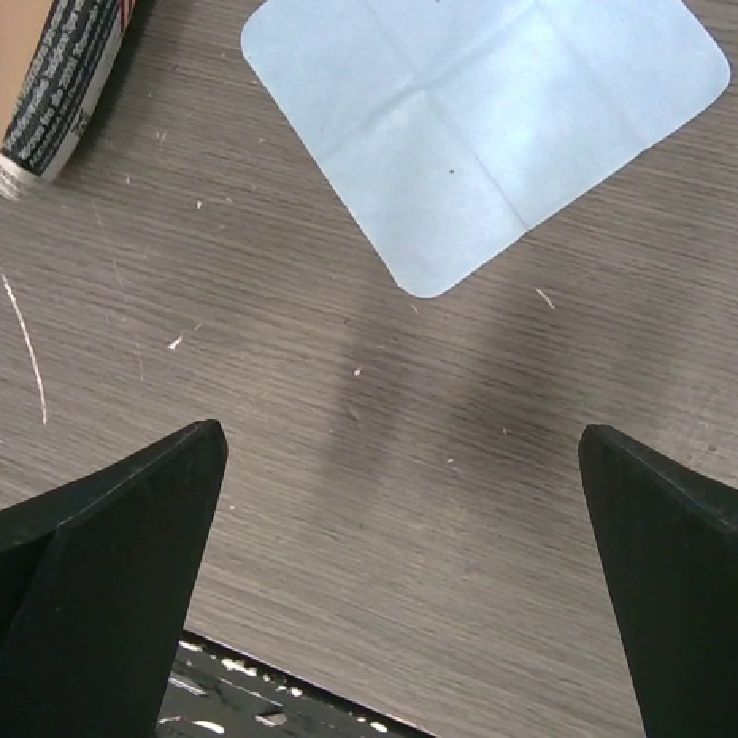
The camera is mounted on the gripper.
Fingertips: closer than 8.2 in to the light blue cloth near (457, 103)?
Yes
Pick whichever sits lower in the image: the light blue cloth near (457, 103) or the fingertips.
The fingertips
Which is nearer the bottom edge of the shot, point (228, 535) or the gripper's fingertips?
Point (228, 535)
